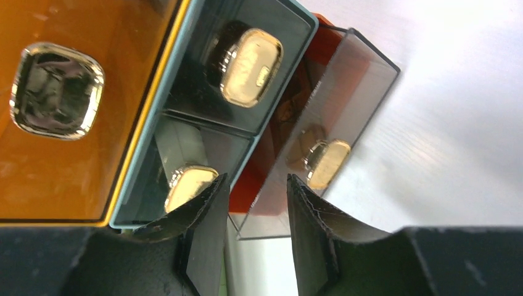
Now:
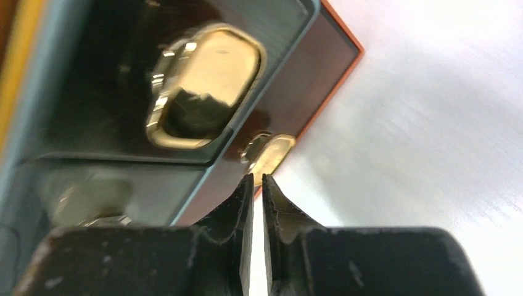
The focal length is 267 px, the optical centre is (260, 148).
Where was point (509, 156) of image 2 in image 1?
[490, 113]
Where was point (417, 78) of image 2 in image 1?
[412, 70]
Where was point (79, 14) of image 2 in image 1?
[192, 30]
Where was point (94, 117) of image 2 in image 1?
[192, 87]
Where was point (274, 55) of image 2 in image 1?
[292, 51]
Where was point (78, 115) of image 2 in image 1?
[185, 84]
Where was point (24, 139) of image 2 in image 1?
[161, 96]
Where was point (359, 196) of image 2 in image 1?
[379, 168]
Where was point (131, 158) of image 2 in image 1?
[208, 119]
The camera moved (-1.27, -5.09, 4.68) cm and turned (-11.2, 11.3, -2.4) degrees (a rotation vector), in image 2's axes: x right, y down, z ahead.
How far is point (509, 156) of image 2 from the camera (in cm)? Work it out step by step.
In image 1: (490, 113)
Lens distortion: small
Corrected for the turn = (490, 113) rotated by (11.2, -11.3, 2.4) degrees = (419, 74)
Disparity in x = 419 - 509 = -90 px
Pixels from centre = 419 - 260 = 159 px
Depth = (focal length · move right - pixels from centre · move ahead) / disparity = (267 · (-1.27) - 159 · 4.68) / (-90) = (-339.09 - 744.12) / (-90) = -1083.21 / (-90) = 12.0 cm
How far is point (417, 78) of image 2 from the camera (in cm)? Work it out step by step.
In image 1: (412, 70)
Lens distortion: small
Corrected for the turn = (412, 70) rotated by (11.2, -11.3, 2.4) degrees = (361, 25)
Disparity in x = 361 - 417 = -56 px
Pixels from centre = 361 - 260 = 101 px
Depth = (focal length · move right - pixels from centre · move ahead) / disparity = (267 · (-1.27) - 101 · 4.68) / (-56) = (-339.09 - 472.68) / (-56) = -811.77 / (-56) = 14.5 cm
